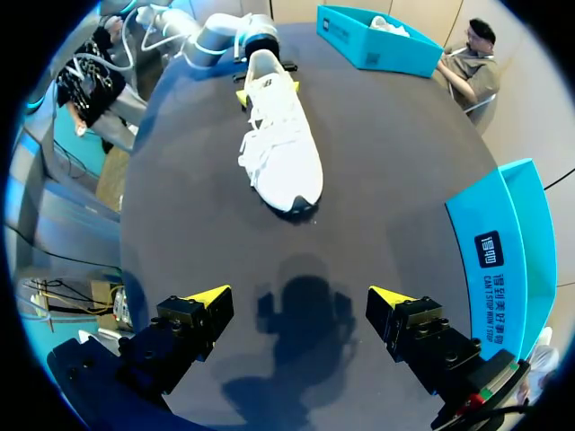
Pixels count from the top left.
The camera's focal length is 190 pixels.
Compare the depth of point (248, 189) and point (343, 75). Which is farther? point (343, 75)
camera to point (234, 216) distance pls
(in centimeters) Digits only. 27.3
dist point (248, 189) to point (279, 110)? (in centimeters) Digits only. 12.8
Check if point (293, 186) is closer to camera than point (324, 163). Yes.
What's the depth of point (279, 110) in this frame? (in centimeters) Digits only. 22.7
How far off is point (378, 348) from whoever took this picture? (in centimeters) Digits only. 21.7
